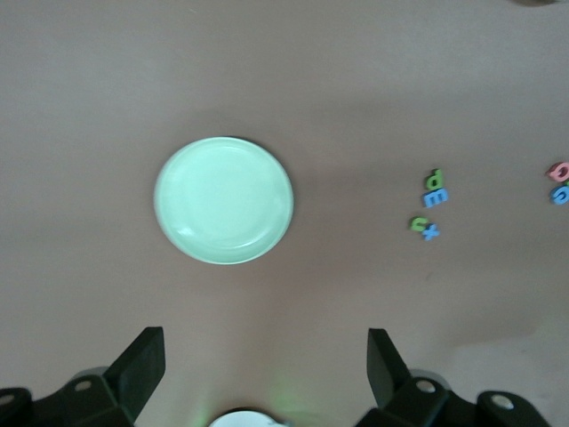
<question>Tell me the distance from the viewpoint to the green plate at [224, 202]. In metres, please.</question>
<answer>0.538 m</answer>
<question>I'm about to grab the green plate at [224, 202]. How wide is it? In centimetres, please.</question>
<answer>20.4 cm</answer>
